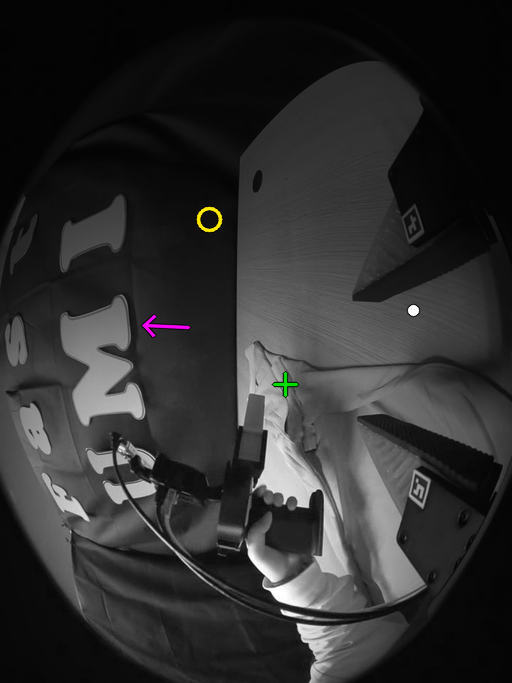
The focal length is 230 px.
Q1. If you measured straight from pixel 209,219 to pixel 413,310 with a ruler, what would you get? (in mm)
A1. 584

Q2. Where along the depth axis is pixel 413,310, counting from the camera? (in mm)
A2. 157

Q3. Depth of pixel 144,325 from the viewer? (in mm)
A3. 535

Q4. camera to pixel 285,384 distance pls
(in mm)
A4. 382

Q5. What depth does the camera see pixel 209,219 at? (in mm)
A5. 550

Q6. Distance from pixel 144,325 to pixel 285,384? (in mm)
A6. 439

